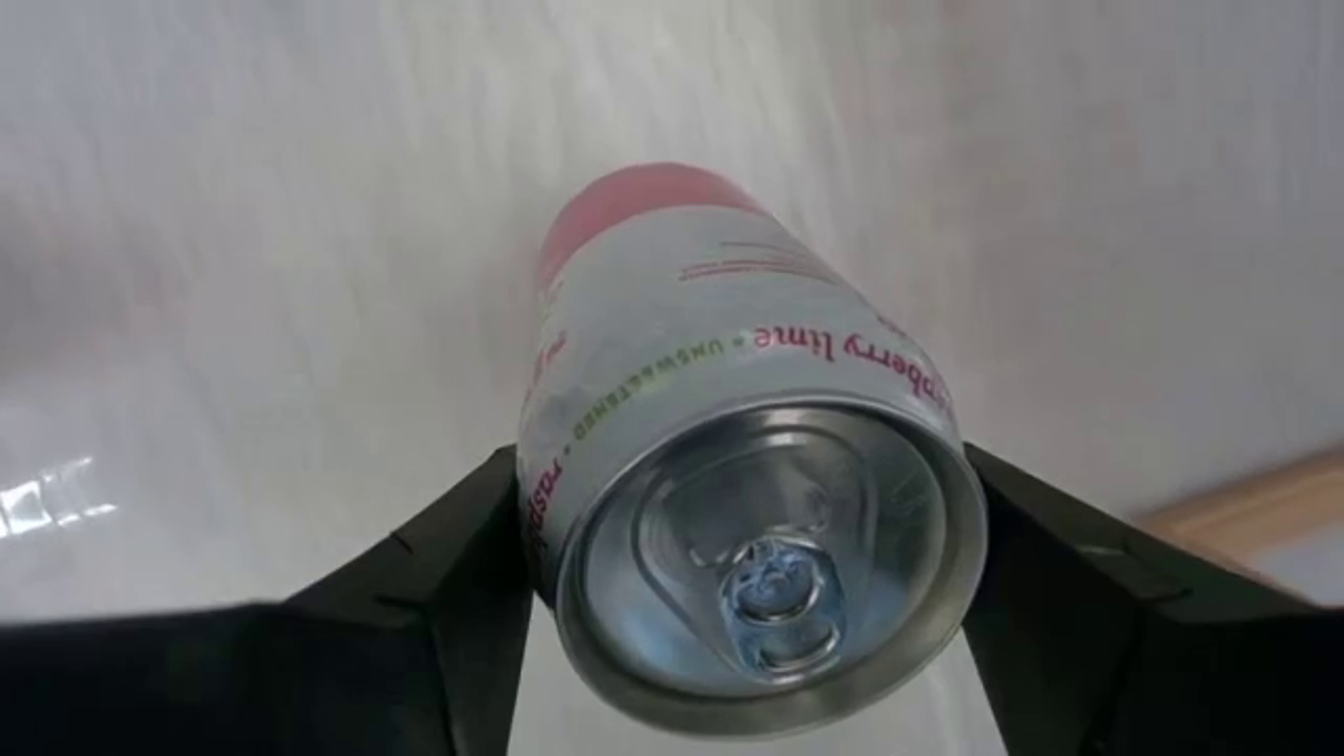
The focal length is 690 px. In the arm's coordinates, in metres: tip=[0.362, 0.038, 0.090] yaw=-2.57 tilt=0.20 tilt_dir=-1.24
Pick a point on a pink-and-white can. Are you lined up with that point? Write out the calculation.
Pink-and-white can: at (748, 523)
Spot straight below the gripper: (736, 493)
Offset right in the picture ≈ -0.002 m
Offset up in the picture ≈ 0.006 m (as if seen from straight overhead; perspective puts the point's pixel below the landing spot)
Picture right, in the arm's axes = (cos(yaw), sin(yaw)) = (cos(-2.57), sin(-2.57)) = (-0.841, -0.541)
Picture up, in the arm's axes = (-sin(yaw), cos(yaw)) = (0.541, -0.841)
Move = offset right × picture right + offset up × picture up = -0.002 × (-0.841, -0.541) + 0.006 × (0.541, -0.841) = (0.005, -0.004) m
New position = tip + move = (0.362, 0.038) + (0.005, -0.004) = (0.367, 0.034) m
Length of the move = √(0.005² + (-0.004)²) = 0.006 m
Lined up (within 0.02 m)? 0.006 < 0.02, so yes
